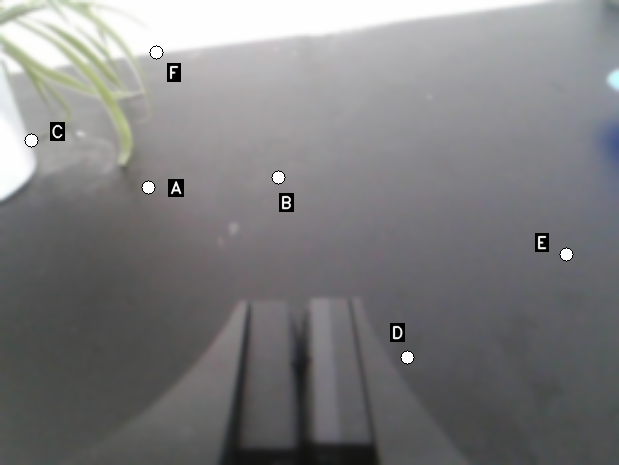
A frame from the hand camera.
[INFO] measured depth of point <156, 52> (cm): 78
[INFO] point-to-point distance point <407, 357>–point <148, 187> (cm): 29
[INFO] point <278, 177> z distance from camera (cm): 43
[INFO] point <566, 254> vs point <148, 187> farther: point <148, 187>
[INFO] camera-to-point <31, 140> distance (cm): 57
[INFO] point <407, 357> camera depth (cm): 26
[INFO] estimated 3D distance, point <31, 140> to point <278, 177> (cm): 34
